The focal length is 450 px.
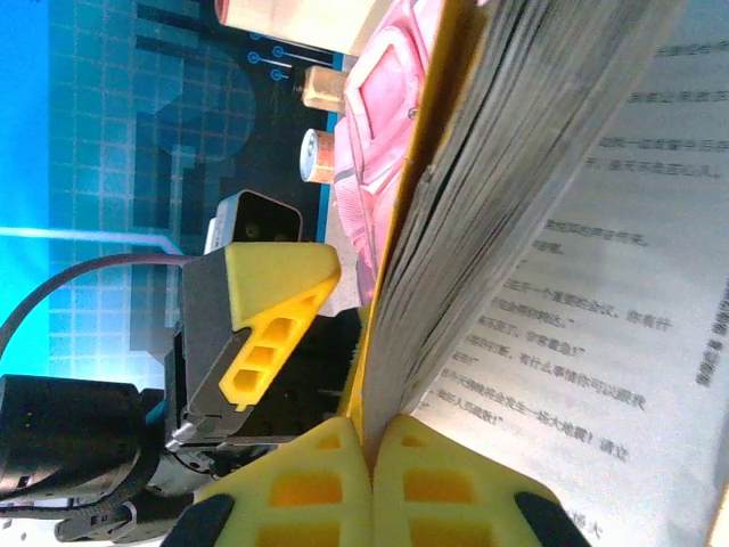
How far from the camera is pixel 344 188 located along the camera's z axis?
53.0 cm

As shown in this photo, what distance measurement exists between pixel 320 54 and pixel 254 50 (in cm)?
11.3

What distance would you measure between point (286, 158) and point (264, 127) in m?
0.06

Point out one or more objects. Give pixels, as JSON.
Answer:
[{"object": "pages", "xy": [592, 285]}]

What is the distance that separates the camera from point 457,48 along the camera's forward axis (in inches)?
3.23

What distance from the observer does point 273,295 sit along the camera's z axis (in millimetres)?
141

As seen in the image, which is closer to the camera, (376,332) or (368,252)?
(376,332)

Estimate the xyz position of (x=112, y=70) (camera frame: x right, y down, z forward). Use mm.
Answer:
(-372, -305, 647)

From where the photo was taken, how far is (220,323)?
0.14 m

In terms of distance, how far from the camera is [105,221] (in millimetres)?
678

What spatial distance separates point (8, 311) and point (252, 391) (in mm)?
686

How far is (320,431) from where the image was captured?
84 mm

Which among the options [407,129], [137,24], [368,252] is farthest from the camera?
[137,24]

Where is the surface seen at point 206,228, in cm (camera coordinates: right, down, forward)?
(-26.5, -8.2, 74.0)

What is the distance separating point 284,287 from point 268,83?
0.69 meters

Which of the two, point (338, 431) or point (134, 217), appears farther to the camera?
point (134, 217)

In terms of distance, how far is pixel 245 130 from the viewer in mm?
736

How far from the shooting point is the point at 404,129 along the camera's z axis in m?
0.42
